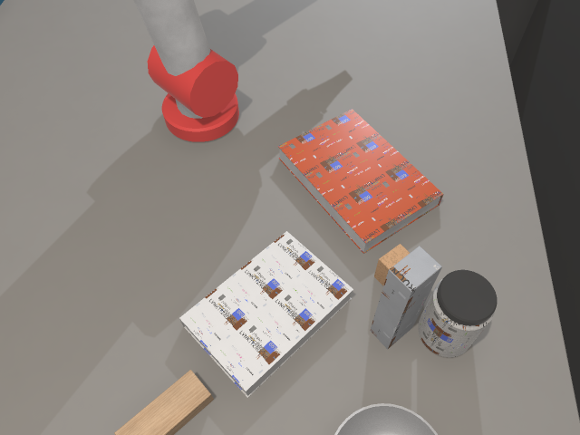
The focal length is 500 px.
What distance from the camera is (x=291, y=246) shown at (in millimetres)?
772

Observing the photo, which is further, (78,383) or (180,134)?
(180,134)

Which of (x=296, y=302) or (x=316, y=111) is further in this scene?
(x=316, y=111)

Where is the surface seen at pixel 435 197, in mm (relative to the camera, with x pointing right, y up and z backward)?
(241, 34, -820)

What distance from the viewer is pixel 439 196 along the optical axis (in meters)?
0.82

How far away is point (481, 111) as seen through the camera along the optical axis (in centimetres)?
97.6

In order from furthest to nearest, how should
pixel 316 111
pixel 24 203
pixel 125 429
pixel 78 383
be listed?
pixel 316 111, pixel 24 203, pixel 78 383, pixel 125 429

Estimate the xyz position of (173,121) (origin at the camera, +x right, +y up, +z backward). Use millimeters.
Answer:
(-211, 174, -921)

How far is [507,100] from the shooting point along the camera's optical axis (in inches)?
39.14

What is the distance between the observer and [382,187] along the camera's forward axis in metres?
0.83

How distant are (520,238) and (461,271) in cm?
23.7

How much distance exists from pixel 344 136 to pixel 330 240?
206 millimetres

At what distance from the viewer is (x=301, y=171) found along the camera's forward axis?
85.4 centimetres

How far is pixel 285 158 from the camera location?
0.89m

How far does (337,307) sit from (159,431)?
11.27 inches

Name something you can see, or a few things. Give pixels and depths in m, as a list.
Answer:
- box (404, 295): 0.574 m
- book (266, 312): 0.711 m
- jar (457, 313): 0.604 m

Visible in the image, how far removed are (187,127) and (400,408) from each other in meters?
0.59

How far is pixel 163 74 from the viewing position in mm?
862
